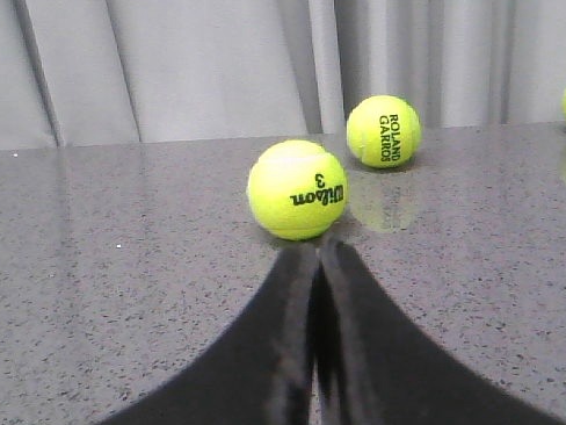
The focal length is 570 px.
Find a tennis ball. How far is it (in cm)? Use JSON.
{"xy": [296, 191], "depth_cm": 36.5}
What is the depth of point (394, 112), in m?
0.52
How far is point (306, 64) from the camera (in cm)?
65.7
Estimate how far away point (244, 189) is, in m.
0.51
